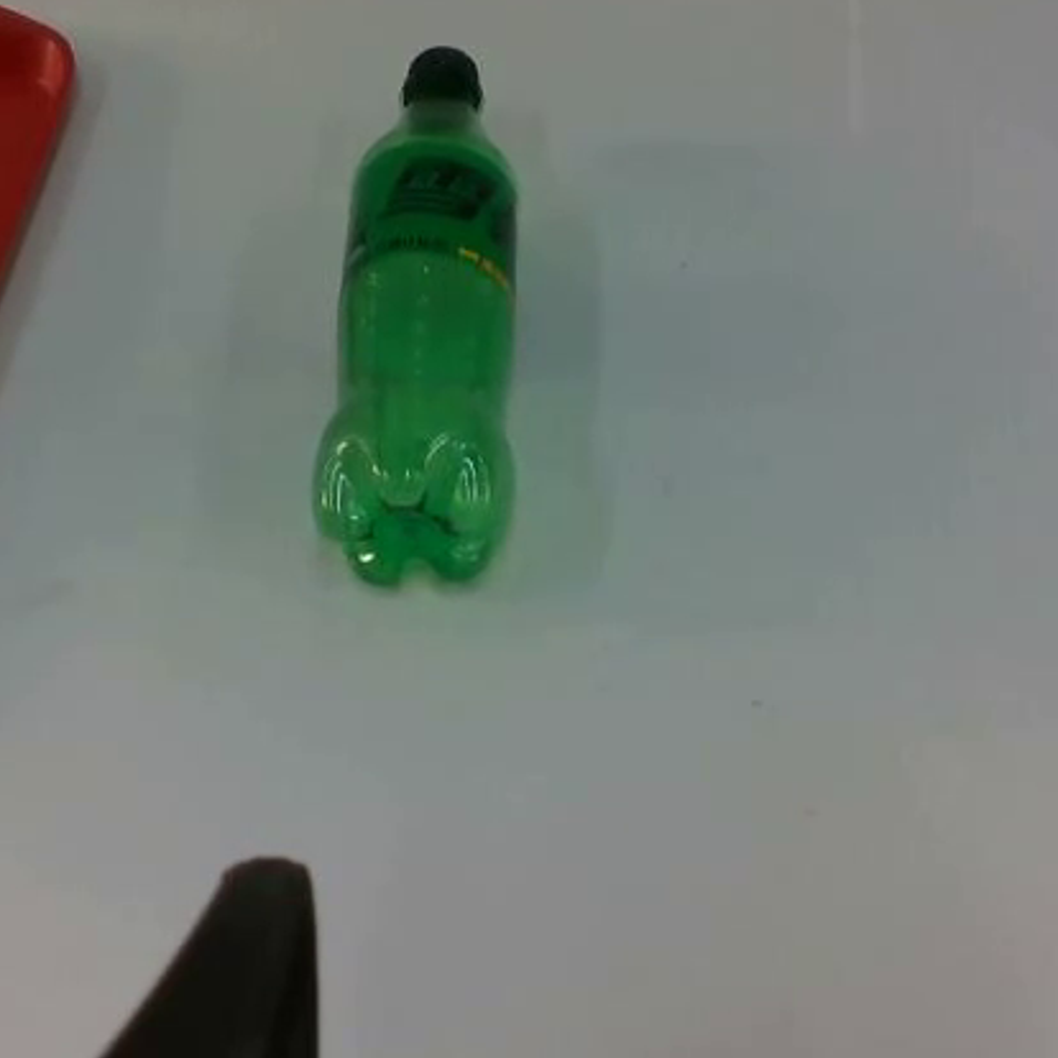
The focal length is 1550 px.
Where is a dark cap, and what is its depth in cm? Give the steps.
Pixel: (443, 72)
Endpoints: (408, 75), (479, 78)
Apparent size = sqrt((479 - 408)^2 + (78 - 75)^2) = 71 px
Real size ≈ 2.7 cm
Depth = focal length * real size / apparent size = 1550 * 2.7 / 71 = 58.9 cm
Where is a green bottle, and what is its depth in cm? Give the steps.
Pixel: (415, 468)
Endpoints: (340, 316), (511, 317)
Apparent size = sqrt((511 - 340)^2 + (317 - 316)^2) = 171 px
Real size ≈ 5.5 cm
Depth = focal length * real size / apparent size = 1550 * 5.5 / 171 = 49.9 cm
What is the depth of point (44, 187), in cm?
63.3
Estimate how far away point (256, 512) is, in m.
0.513
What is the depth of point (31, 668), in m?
0.477
